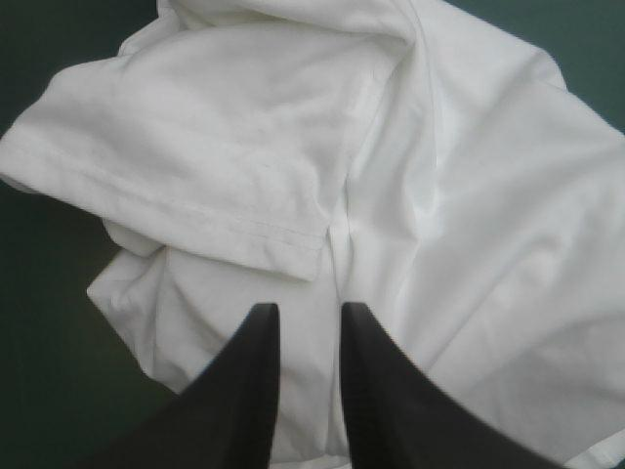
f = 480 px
Along the gripper's pointing direction, how far is the fingertip plane from the T-shirt near [469, 195]? -> Approx. 4.9 in
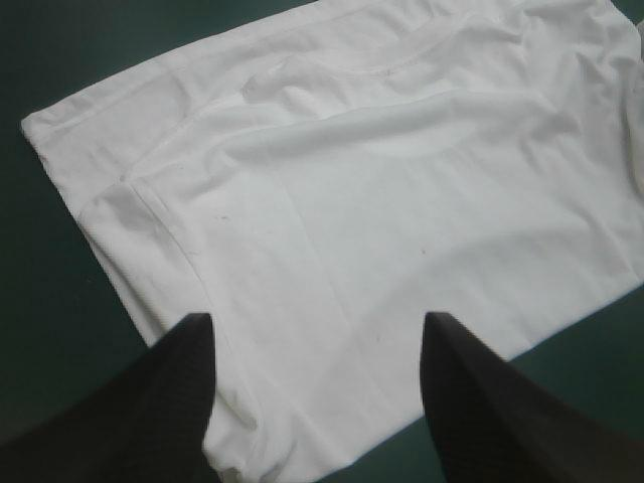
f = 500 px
Along the gripper's pointing direction, how far is the fingertip plane from the T-shirt near [362, 220]? -> Approx. 10.4 in
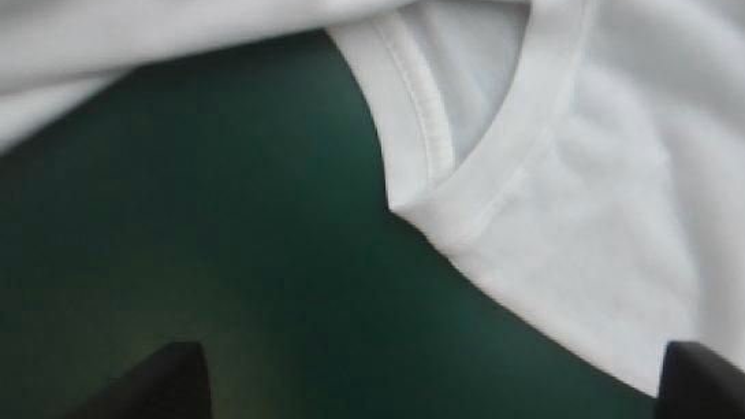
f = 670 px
Along the gripper's pointing direction, how far is the fingertip plane from the collar near [485, 184]? -> Approx. 5.0 in
